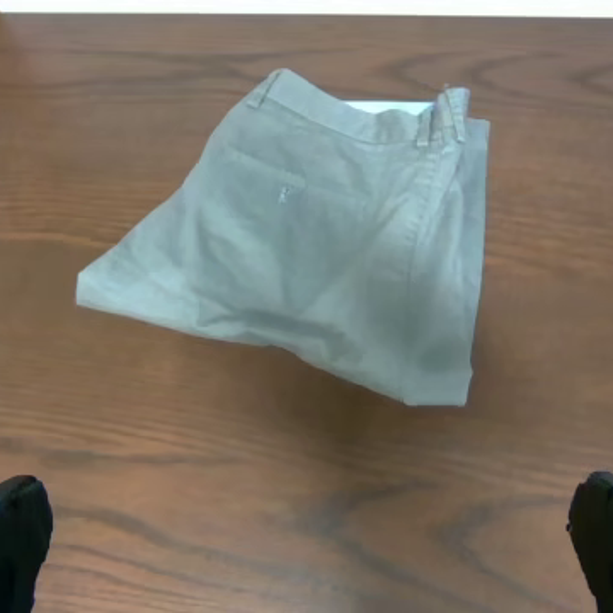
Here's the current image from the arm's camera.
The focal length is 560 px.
(1) Tell me the along-axis distance from the gripper's tips to the cloth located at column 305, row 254.
A. 8.5 centimetres
B. 17.4 centimetres
C. 4.1 centimetres
D. 35.7 centimetres
Solution: D
(2) Sideways, where's the cloth compared to the fingertips?
Solution: left by 0.6 centimetres
